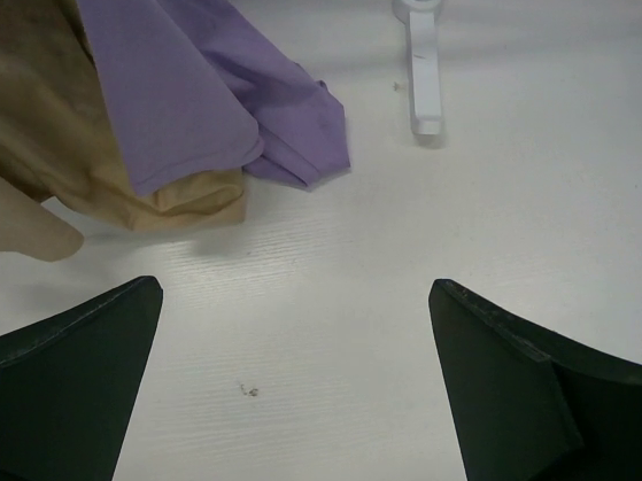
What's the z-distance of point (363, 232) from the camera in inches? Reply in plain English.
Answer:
Roughly 18 inches from the viewpoint.
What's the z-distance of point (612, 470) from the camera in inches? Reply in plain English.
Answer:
Roughly 3 inches from the viewpoint.
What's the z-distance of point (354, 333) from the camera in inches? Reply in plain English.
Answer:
Roughly 17 inches from the viewpoint.
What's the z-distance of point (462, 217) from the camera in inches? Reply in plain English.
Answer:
Roughly 18 inches from the viewpoint.
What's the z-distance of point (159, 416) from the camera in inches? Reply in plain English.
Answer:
Roughly 16 inches from the viewpoint.
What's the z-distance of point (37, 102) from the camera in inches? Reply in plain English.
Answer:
Roughly 12 inches from the viewpoint.
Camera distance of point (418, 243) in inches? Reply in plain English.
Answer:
It's about 18 inches away.
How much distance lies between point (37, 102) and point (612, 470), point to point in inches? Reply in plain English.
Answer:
Roughly 14 inches.
